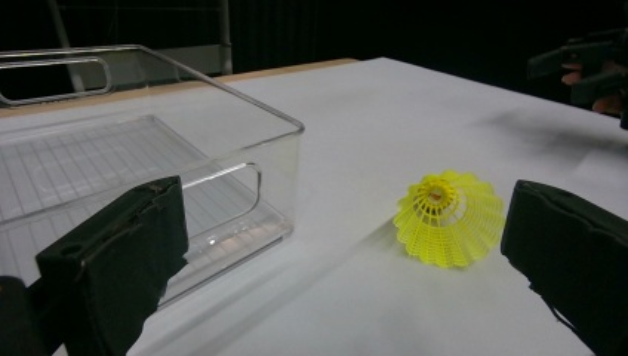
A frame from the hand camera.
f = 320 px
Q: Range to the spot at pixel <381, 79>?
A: approximately 58.1 centimeters
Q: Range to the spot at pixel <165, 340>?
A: approximately 15.4 centimeters
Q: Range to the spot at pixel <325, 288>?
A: approximately 18.8 centimeters
